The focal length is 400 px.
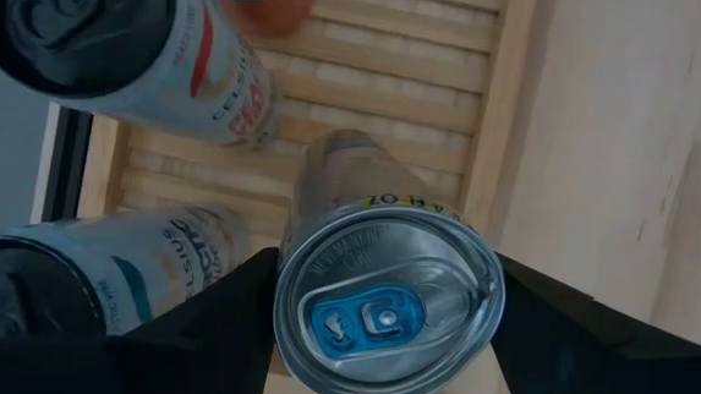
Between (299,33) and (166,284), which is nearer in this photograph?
(166,284)

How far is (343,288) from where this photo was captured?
82 mm

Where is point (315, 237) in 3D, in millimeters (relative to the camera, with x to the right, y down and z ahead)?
(-7, 8, 80)

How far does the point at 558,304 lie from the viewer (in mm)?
73

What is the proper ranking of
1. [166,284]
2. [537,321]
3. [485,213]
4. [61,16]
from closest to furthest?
[537,321] → [61,16] → [166,284] → [485,213]

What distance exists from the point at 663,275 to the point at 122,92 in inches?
12.90

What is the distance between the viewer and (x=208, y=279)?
0.176 metres

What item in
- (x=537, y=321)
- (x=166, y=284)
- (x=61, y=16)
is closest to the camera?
(x=537, y=321)

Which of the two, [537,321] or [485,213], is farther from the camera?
[485,213]

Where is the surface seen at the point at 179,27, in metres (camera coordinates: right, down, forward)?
(-0.047, -0.046, 0.109)

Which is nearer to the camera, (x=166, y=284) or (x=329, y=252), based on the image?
(x=329, y=252)

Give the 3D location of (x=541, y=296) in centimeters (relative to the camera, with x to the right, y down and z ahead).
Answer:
(3.7, 1.9, 7.6)

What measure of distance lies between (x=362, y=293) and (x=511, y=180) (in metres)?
0.213

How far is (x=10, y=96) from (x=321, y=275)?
0.290 metres

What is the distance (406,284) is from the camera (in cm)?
8.2

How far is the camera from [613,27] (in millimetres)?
260

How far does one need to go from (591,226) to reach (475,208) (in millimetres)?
87

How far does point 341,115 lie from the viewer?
0.858ft

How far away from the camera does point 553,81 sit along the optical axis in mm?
261

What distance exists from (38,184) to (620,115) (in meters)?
0.385

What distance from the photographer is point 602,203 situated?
10.37 inches

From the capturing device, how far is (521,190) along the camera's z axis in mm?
264

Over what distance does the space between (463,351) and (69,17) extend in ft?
0.434
